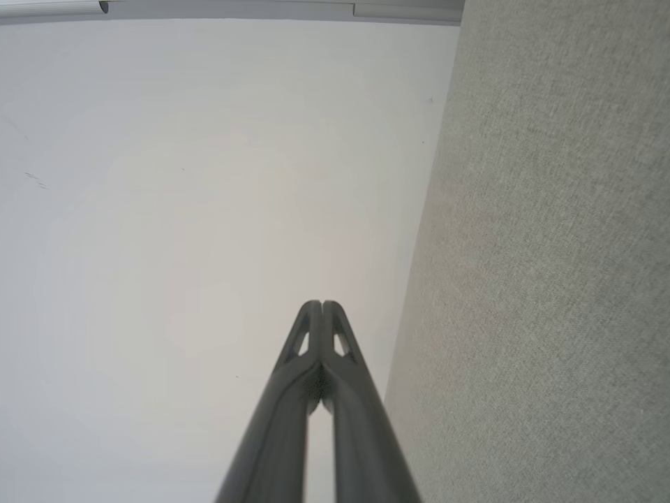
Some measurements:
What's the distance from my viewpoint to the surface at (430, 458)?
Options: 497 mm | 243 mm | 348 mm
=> 348 mm
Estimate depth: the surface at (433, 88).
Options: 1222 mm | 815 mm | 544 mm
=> 544 mm
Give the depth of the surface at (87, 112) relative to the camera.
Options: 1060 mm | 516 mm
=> 516 mm
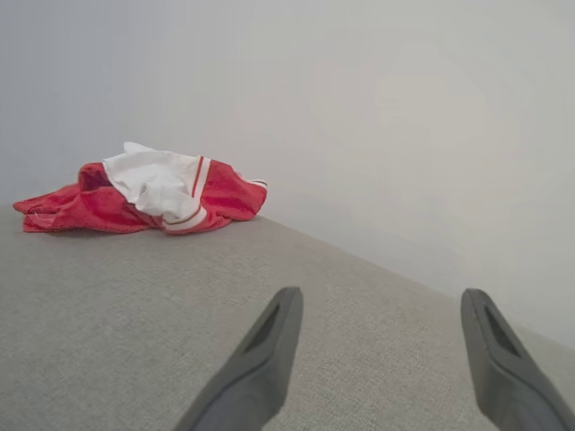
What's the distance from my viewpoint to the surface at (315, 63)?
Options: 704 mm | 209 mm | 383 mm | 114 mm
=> 704 mm
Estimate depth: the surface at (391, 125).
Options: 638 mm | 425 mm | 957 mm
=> 638 mm
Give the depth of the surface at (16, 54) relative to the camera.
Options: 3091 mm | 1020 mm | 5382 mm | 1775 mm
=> 1020 mm
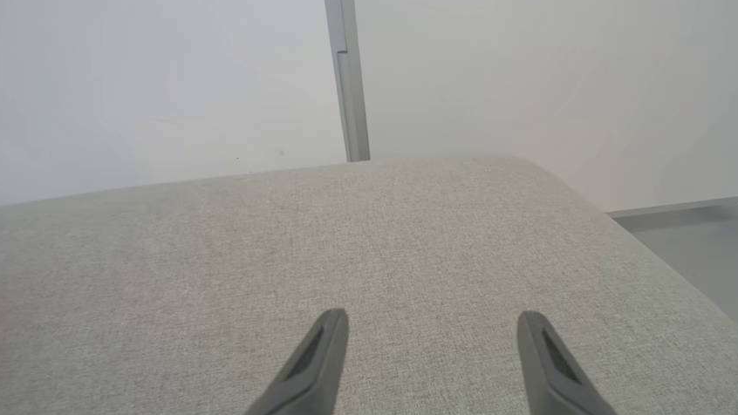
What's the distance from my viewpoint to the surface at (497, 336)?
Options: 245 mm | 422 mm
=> 245 mm
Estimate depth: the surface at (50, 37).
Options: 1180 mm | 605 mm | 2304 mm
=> 605 mm
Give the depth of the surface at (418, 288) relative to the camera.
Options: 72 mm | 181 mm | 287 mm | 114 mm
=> 287 mm
